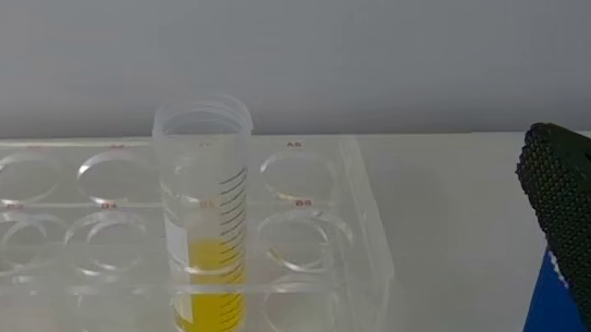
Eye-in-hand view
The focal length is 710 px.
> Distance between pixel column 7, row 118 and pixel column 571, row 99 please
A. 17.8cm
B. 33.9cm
B. 33.9cm
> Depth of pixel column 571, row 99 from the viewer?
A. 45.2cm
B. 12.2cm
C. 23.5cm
A. 45.2cm
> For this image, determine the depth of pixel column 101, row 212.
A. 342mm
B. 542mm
A. 342mm
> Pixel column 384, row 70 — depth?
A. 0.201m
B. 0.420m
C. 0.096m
B. 0.420m
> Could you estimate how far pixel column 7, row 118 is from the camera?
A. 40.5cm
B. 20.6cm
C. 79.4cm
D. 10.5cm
A. 40.5cm
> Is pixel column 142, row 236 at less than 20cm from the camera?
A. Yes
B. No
B. No
